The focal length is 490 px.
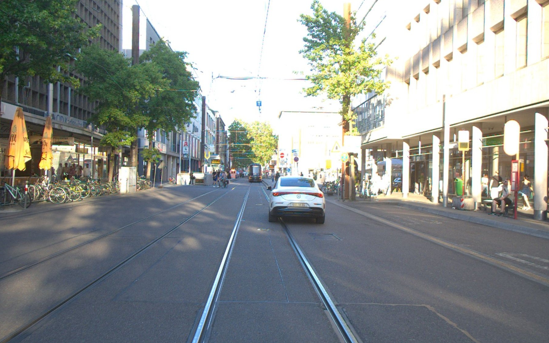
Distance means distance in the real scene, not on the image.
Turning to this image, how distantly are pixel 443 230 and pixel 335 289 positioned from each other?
29.7 feet

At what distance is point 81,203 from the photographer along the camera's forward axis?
21917 millimetres

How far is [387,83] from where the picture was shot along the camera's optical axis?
98.9 ft

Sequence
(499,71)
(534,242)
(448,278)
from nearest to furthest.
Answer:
(448,278) < (534,242) < (499,71)

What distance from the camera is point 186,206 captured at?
22.7 m

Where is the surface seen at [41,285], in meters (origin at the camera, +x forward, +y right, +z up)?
(6.68, -3.16, -1.48)

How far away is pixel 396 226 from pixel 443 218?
12.6ft

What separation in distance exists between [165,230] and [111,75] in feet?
61.4

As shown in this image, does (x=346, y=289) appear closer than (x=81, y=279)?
Yes

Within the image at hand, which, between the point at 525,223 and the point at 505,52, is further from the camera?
the point at 505,52

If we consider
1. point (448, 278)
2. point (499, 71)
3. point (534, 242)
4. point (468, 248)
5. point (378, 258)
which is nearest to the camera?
point (448, 278)

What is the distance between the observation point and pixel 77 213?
1729 centimetres

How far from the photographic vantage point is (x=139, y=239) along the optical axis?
37.1 ft

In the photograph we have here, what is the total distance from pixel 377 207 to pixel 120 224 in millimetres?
13993

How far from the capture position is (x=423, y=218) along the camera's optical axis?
1878cm

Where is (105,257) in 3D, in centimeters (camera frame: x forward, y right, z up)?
(896, -307, -149)

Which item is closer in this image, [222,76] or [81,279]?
[81,279]

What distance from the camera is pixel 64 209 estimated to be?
18318 mm

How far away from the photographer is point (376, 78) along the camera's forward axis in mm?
30705

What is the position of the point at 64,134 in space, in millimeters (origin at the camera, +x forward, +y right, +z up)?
(30378, -12941, 2146)

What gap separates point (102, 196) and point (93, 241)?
56.0 feet

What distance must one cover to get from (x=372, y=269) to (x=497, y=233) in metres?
7.54

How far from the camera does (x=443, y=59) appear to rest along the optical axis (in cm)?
2622
